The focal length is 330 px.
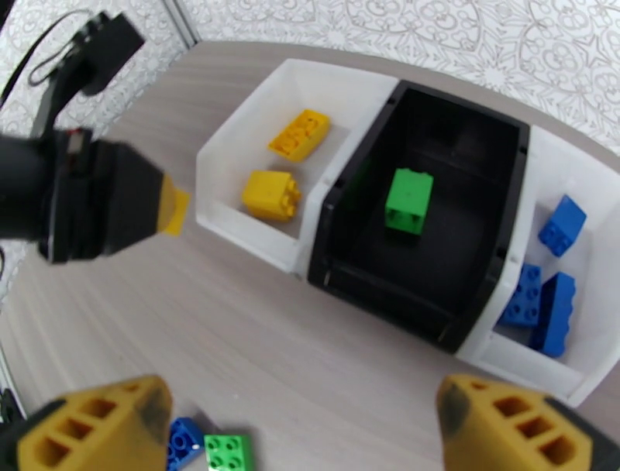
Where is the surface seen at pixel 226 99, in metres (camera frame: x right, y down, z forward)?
(-0.112, -0.193, 0.413)

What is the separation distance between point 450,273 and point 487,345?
0.078 metres

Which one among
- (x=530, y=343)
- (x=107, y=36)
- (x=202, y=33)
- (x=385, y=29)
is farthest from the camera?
(x=202, y=33)

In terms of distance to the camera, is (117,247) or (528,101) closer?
(117,247)

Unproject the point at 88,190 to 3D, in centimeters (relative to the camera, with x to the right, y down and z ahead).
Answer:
(-10.9, -2.4, 13.3)

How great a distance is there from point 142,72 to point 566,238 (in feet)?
2.417

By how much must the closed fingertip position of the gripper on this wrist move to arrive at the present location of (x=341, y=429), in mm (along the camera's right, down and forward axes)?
(23, 93, 118)

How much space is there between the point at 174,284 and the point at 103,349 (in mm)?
119

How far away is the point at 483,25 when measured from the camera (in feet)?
0.899

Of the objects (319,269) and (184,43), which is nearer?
(319,269)

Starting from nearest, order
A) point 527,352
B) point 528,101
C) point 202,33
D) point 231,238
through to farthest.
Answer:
point 527,352, point 231,238, point 528,101, point 202,33

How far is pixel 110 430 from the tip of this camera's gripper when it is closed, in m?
0.061

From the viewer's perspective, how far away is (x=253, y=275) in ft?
0.925

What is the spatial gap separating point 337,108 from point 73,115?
1.658 feet

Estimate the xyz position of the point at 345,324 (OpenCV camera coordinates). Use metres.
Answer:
(0.030, 0.068, 0.245)

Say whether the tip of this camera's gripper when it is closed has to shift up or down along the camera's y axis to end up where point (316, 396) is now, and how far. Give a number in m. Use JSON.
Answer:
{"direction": "down", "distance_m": 0.071}

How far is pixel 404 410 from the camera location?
0.671 feet

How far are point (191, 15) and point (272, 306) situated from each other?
0.624 meters

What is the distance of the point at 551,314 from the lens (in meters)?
0.177

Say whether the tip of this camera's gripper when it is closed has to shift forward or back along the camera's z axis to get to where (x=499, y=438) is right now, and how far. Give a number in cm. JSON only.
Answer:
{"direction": "back", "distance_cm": 3.7}

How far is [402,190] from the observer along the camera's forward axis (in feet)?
0.810

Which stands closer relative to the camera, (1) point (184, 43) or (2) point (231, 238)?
(2) point (231, 238)

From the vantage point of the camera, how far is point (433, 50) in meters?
0.356

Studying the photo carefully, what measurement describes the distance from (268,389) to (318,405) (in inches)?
1.64

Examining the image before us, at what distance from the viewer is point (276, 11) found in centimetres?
43.0

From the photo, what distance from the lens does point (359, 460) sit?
19.3 cm

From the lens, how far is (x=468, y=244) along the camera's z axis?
247 mm
